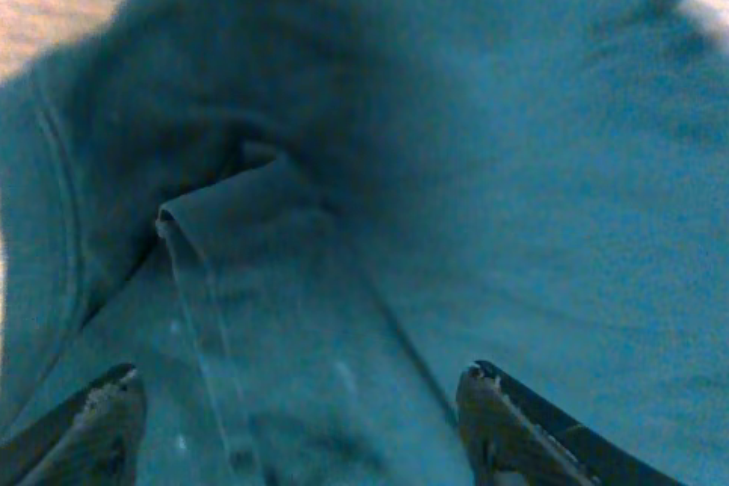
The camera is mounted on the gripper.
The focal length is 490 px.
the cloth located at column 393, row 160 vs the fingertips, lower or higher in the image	higher
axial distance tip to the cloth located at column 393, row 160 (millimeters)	83
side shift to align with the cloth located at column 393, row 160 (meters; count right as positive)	0.03
